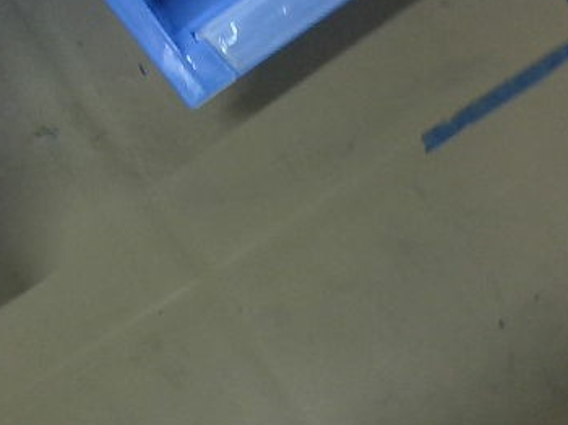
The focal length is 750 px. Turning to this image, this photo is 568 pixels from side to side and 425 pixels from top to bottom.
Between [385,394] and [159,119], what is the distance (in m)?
0.200

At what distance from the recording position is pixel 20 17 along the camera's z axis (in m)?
0.376

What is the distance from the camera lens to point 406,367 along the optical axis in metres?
0.434

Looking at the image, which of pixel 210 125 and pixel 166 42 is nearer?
pixel 166 42

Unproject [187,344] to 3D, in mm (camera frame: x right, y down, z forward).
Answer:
(-54, 74, 421)

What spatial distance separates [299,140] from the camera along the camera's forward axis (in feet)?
1.320

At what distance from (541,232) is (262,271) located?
0.152 meters

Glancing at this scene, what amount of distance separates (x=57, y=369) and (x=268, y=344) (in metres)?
0.120

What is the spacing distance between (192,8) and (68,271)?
0.164m

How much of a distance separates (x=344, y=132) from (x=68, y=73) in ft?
0.490

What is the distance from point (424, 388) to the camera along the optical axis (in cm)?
43.8

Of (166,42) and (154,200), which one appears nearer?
(166,42)

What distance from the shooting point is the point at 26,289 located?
1.334 feet

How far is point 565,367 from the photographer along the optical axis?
442mm

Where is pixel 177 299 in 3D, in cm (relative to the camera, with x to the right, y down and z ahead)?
(-5.9, 4.8, 41.5)

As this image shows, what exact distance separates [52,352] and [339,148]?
19.6cm

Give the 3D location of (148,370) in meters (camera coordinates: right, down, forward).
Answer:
(-0.077, 0.090, 0.422)

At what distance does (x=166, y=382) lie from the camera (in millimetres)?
425

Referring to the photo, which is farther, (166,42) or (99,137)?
(99,137)

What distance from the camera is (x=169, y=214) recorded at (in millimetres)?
405

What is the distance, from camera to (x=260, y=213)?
1.341ft
